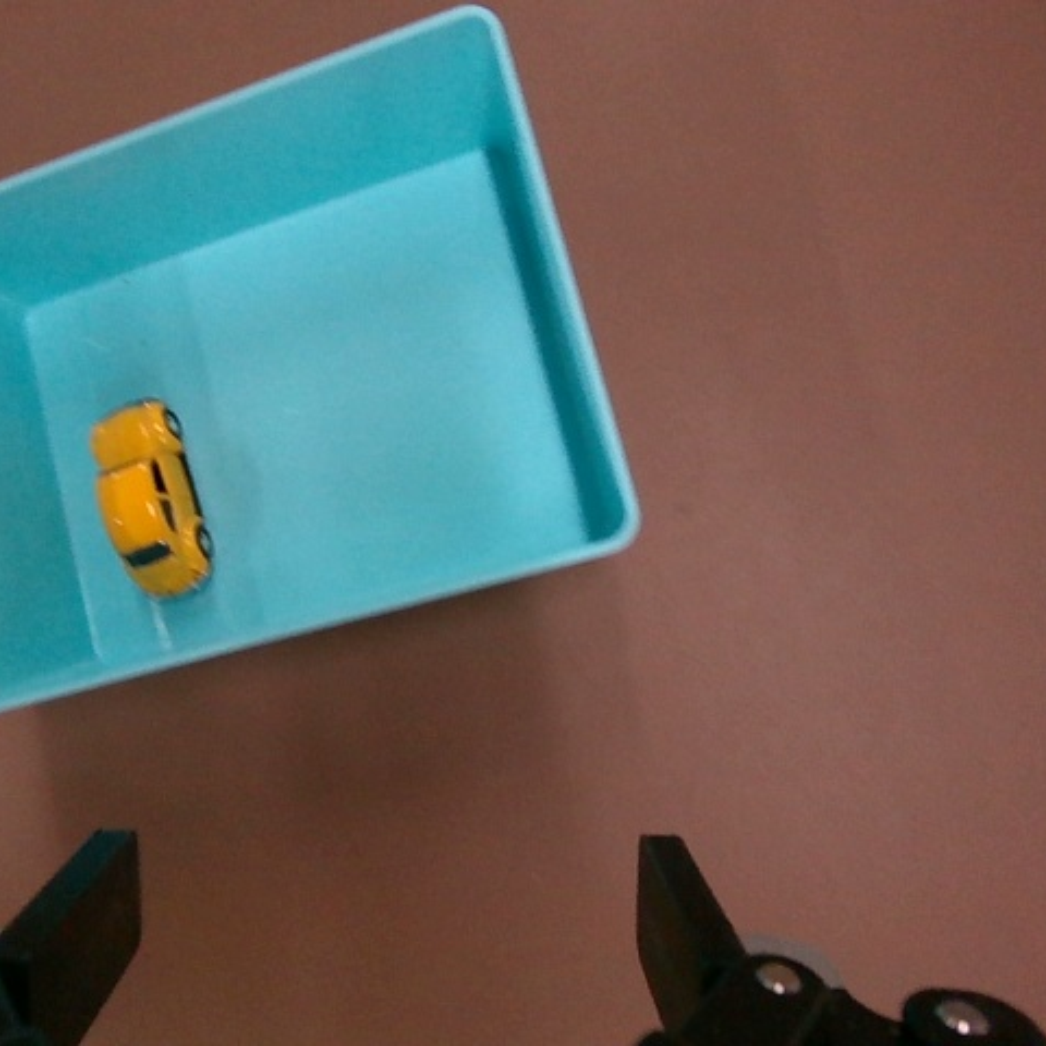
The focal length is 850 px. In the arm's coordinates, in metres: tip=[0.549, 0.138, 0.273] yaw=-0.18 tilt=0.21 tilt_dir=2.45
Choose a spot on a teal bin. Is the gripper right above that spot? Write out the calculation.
Teal bin: pixel (314, 260)
Where the gripper would land: (526, 660)
Gap right in the picture ≈ -0.111 m
Gap up in the picture ≈ 0.217 m
Picture right, in the arm's axes = (cos(yaw), sin(yaw)) = (cos(-0.18), sin(-0.18)) = (0.984, -0.179)
Picture up, in the arm's axes = (-sin(yaw), cos(yaw)) = (0.179, 0.984)
Move = gap right × picture right + gap up × picture up = -0.111 × (0.984, -0.179) + 0.217 × (0.179, 0.984) = (-0.070, 0.233) m
New position = tip + move = (0.549, 0.138) + (-0.070, 0.233) = (0.479, 0.371) m
Distance to move = √((-0.070)² + 0.233²) = 0.243 m
Lined up (within 0.02 m)? 0.243 ≥ 0.02, so no
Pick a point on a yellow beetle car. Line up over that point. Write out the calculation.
Yellow beetle car: pixel (149, 502)
Where the gripper would land: (526, 660)
Gap right in the picture ≈ -0.187 m
Gap up in the picture ≈ 0.086 m
Picture right, in the arm's axes = (cos(yaw), sin(yaw)) = (cos(-0.18), sin(-0.18)) = (0.984, -0.179)
Picture up, in the arm's axes = (-sin(yaw), cos(yaw)) = (0.179, 0.984)
Move = gap right × picture right + gap up × picture up = -0.187 × (0.984, -0.179) + 0.086 × (0.179, 0.984) = (-0.169, 0.118) m
New position = tip + move = (0.549, 0.138) + (-0.169, 0.118) = (0.380, 0.256) m
Distance to move = √((-0.169)² + 0.118²) = 0.206 m
Already lined up (within 0.02 m)? 0.206 ≥ 0.02, so no
